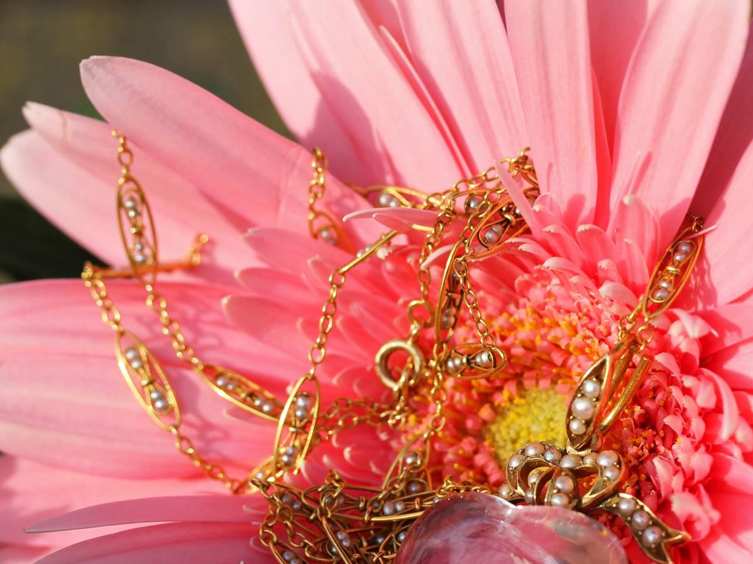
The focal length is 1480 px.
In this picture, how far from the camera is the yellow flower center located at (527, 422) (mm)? 153 mm or so.
